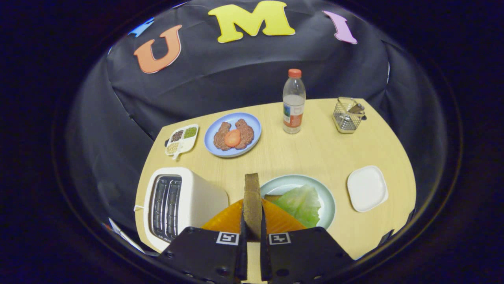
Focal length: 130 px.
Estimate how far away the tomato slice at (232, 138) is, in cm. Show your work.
True span ≈ 6.8 cm
Edge pixels: (226, 145), (240, 131)
Span in the image = √((240 − 226)² + (145 − 131)²) = 20 px
Distance from the camera = focal length × true span / span in the image = 130 × 6.8 / 20 = 44.2 cm
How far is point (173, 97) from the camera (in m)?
0.549
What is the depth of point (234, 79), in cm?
53.9
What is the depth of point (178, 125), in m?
0.578
